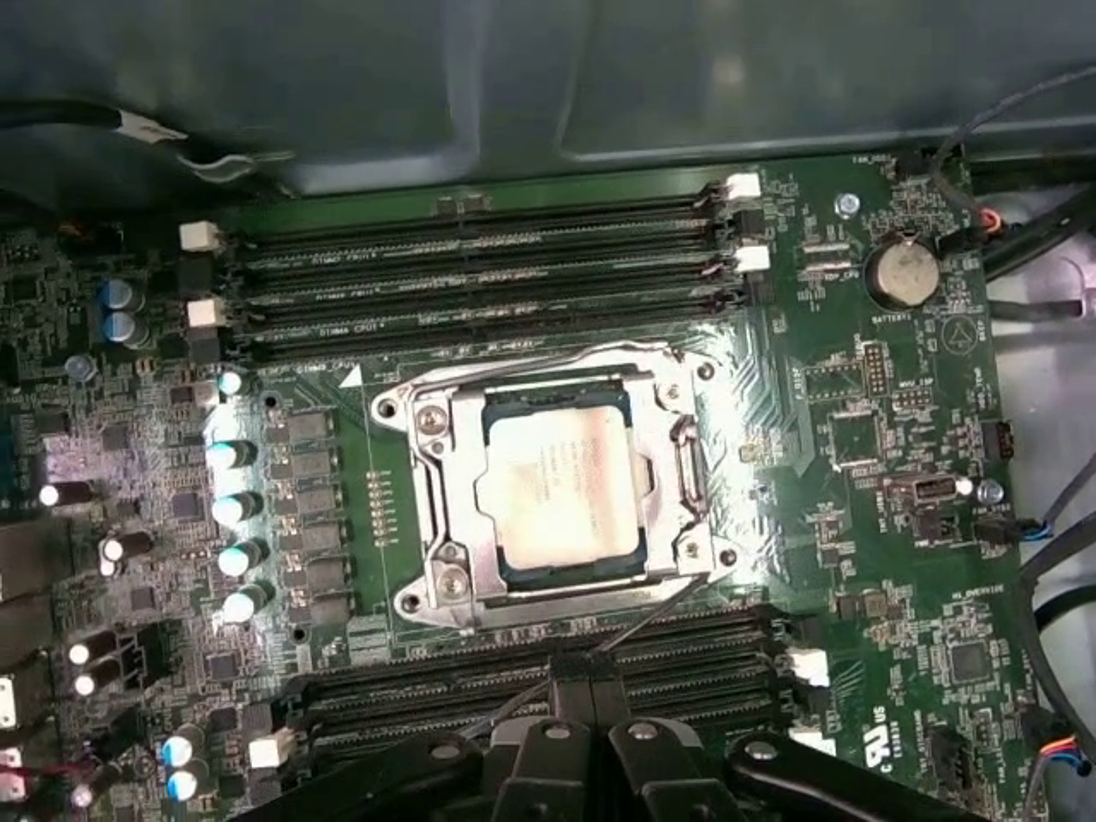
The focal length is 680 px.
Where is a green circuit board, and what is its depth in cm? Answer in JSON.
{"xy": [843, 403], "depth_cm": 20.9}
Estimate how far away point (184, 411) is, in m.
0.19
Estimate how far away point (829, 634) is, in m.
0.21
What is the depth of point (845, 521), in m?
0.21
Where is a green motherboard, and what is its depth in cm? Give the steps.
Pixel: (507, 410)
Edge pixels: (74, 555), (1008, 480)
Apparent size = √((1008 − 74)² + (555 − 480)²) = 937 px
Physical size ≈ 27.8 cm
Distance = focal length × physical size / apparent size = 680 × 27.8 / 937 = 20.2 cm
